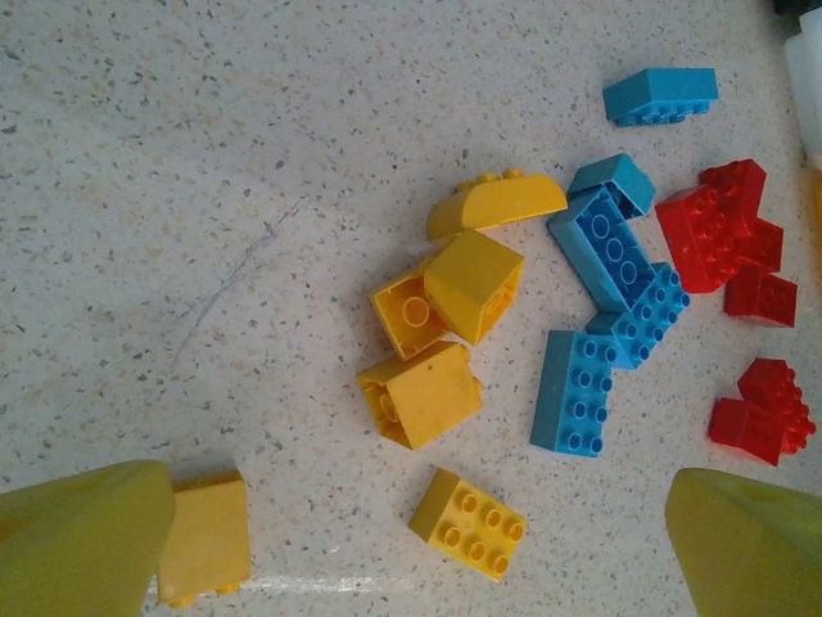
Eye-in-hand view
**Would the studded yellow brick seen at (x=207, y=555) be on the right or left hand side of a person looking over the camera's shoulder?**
left

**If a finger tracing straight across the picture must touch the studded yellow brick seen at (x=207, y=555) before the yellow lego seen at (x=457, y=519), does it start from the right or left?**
left

